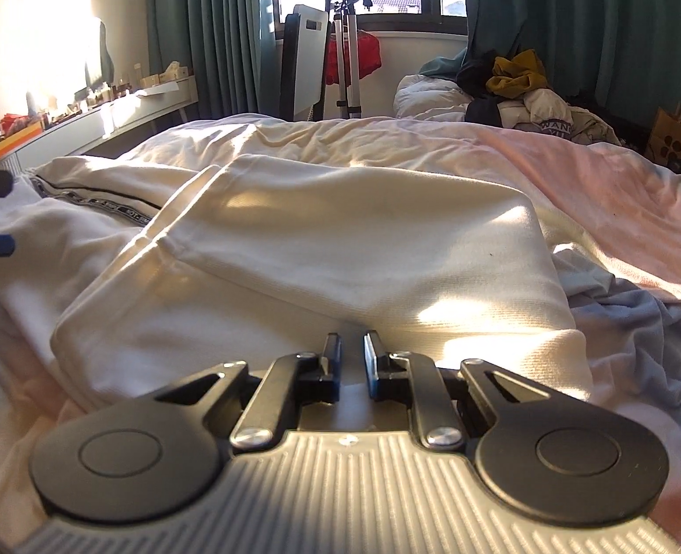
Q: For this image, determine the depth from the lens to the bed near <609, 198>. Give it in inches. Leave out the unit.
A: 11.1
